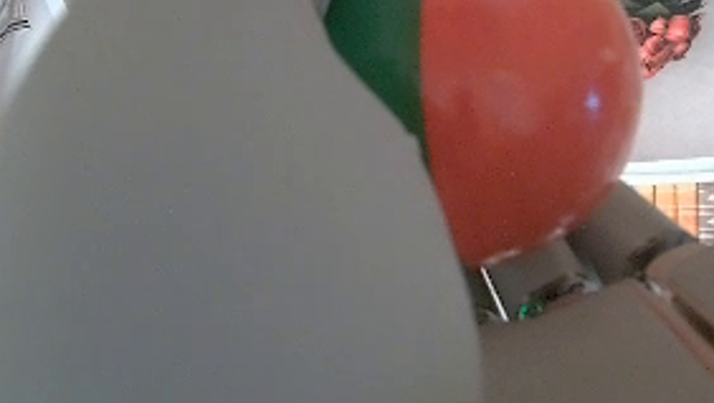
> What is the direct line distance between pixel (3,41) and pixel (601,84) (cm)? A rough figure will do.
75 cm
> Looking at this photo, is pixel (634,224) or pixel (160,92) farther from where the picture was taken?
pixel (634,224)
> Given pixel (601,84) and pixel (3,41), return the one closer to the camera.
pixel (601,84)
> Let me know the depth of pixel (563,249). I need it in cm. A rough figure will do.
10 cm
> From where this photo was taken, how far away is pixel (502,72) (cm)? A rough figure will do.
9 cm
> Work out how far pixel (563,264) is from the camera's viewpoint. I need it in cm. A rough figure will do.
10 cm
